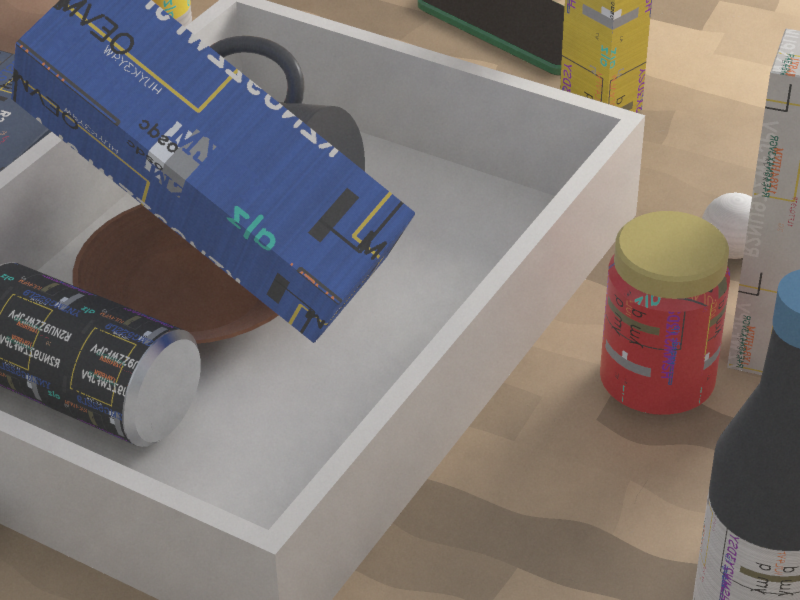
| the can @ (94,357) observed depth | 91.1 cm |
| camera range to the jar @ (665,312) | 90.8 cm |
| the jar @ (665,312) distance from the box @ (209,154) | 24.8 cm |
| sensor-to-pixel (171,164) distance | 88.2 cm |
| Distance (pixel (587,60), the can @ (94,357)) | 41.5 cm |
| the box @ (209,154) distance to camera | 88.9 cm |
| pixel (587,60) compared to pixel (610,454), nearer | pixel (610,454) |
